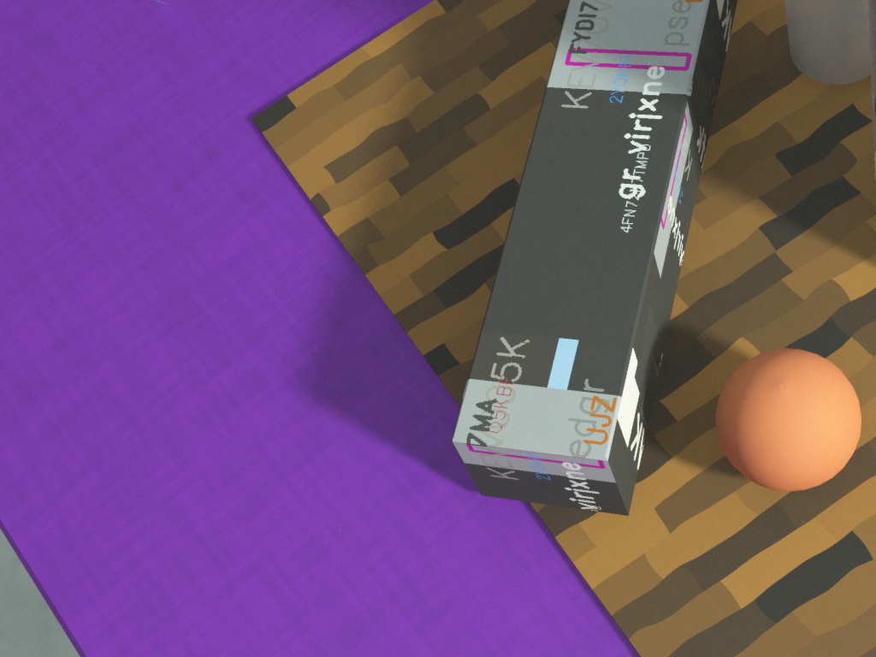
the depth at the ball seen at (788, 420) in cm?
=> 44.5 cm
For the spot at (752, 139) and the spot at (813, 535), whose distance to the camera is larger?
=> the spot at (752, 139)
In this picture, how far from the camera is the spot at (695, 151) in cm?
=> 52.3 cm
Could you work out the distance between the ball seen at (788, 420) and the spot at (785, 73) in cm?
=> 15.0 cm
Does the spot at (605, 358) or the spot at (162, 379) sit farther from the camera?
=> the spot at (162, 379)
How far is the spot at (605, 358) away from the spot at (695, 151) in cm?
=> 9.2 cm
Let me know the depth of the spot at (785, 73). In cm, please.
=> 54.7 cm
